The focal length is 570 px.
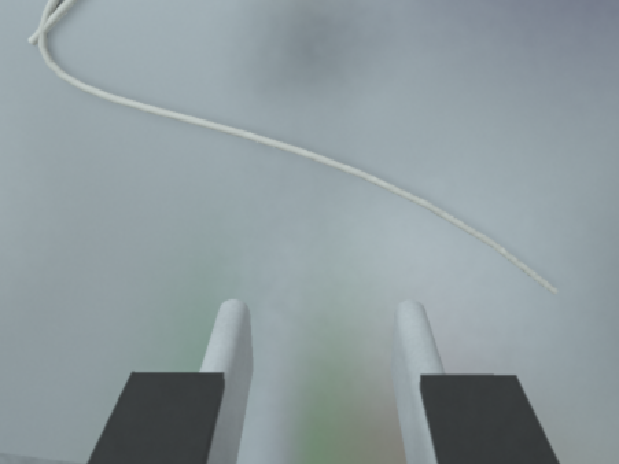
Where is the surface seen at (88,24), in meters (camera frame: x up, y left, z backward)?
(0.111, 0.119, -0.310)

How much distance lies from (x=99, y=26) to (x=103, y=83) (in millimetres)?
29

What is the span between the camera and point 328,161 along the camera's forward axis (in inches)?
13.36

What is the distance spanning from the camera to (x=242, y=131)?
0.332m

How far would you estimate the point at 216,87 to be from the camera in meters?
0.325

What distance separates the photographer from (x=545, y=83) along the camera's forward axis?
0.326 meters

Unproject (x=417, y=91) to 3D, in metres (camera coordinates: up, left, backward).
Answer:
(0.079, -0.061, -0.327)

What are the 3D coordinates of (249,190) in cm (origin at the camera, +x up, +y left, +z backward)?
(2.6, 3.7, -35.1)

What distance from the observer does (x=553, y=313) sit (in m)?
0.391

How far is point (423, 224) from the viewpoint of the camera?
36.1 cm

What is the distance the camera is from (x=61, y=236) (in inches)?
14.29

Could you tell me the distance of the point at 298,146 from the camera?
33.9 cm

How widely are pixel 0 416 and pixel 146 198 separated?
0.737ft

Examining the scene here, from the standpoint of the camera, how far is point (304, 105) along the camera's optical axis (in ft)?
1.081
